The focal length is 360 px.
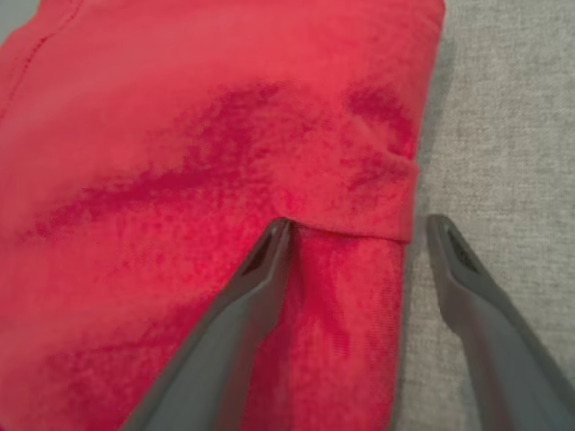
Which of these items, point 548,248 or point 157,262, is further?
point 157,262

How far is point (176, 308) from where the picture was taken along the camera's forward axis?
102 millimetres

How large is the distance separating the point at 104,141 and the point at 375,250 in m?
0.078

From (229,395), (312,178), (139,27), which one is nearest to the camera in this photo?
(229,395)

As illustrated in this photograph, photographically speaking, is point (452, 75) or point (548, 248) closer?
point (548, 248)

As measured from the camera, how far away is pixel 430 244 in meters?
0.090

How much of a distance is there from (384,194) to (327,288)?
1.08 inches

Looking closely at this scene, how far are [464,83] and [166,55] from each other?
8.9cm

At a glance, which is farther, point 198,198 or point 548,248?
point 198,198

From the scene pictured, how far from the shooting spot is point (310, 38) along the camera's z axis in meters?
0.087

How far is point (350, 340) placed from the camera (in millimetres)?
85

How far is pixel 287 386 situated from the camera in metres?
0.091

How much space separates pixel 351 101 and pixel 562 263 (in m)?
0.064

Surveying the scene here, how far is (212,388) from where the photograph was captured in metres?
0.066

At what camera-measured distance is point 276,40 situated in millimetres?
90

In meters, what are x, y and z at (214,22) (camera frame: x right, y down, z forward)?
(-0.021, -0.054, 0.102)

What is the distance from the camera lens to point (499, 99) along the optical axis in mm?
97

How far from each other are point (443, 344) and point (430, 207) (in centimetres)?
3.6

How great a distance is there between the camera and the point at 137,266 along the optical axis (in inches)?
4.28

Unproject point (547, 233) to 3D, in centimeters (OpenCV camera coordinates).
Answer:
(6.4, 0.5, 8.0)

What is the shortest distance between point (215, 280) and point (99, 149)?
1.86 inches

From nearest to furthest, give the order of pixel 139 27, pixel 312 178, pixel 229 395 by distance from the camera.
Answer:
1. pixel 229 395
2. pixel 312 178
3. pixel 139 27

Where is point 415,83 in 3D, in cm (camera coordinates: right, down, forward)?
(3.2, -3.4, 8.6)
